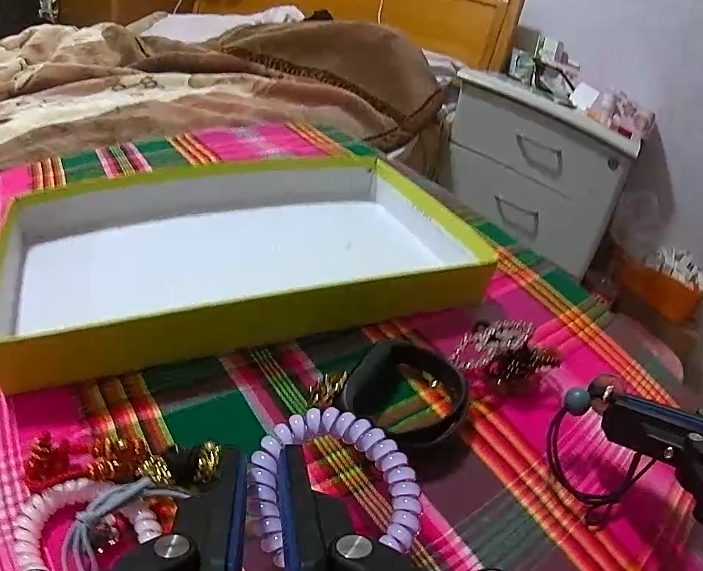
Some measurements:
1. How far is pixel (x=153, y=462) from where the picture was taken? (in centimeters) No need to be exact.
14 centimetres or so.
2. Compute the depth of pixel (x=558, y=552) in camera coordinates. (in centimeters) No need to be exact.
15 centimetres, roughly.
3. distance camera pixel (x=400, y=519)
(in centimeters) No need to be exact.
Approximately 12 centimetres.
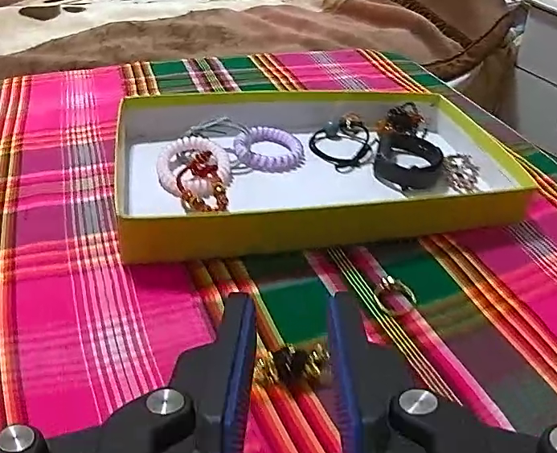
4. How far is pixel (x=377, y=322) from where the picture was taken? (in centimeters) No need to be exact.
26 centimetres or so.
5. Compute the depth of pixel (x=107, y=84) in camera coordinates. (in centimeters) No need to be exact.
45 centimetres, roughly.
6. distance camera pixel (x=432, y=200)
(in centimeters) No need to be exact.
Approximately 29 centimetres.
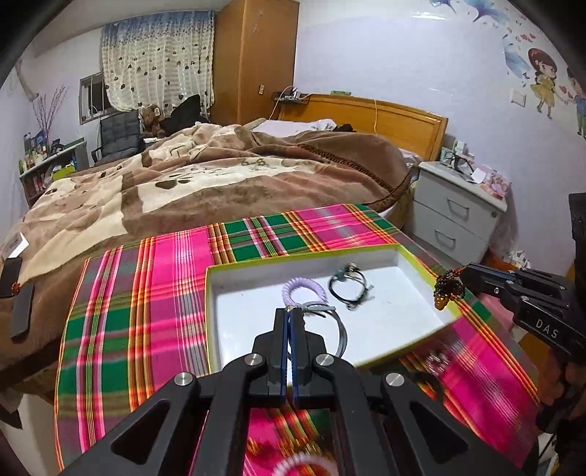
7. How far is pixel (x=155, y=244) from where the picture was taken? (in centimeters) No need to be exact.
33 centimetres or so.
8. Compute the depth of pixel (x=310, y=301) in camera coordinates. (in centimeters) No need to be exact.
26 centimetres, roughly.
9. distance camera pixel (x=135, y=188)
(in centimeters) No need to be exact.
Approximately 62 centimetres.
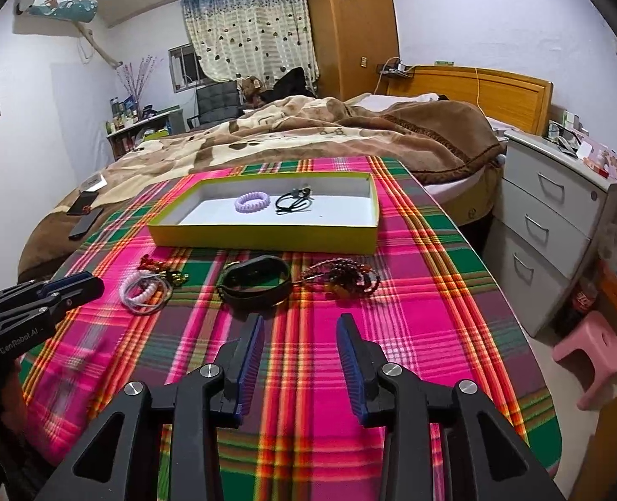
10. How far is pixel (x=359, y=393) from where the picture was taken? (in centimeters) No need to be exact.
7 centimetres or so.
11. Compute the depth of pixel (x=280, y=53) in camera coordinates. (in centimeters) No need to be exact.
214 centimetres, roughly.
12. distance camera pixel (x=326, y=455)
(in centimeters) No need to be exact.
Approximately 11 centimetres.
